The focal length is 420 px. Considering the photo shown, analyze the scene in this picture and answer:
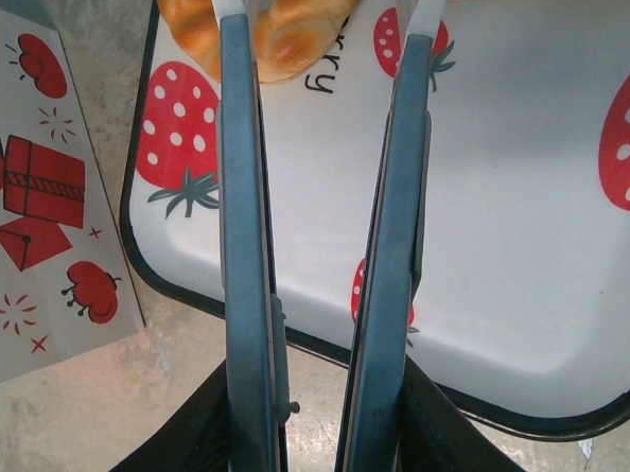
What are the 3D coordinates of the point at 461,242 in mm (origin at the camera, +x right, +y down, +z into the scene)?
(66, 3, 187)

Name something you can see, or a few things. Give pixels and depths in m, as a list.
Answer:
- golden pastry (290, 28): 0.187 m

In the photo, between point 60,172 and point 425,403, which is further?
point 60,172

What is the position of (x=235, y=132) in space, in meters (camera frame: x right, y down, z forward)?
(-0.016, -0.022, 0.086)

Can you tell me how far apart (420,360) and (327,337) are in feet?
0.152

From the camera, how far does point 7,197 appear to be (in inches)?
8.29

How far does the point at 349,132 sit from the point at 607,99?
10.6cm

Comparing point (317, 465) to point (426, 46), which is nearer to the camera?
point (426, 46)

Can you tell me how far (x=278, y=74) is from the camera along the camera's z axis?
0.198 meters

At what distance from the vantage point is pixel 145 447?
0.058 meters

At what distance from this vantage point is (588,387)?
16.9 cm

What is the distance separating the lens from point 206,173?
0.233m

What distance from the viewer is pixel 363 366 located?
74mm

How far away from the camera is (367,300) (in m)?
0.077

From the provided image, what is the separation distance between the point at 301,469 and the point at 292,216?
0.139 metres

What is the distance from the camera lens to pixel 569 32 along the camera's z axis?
166 mm
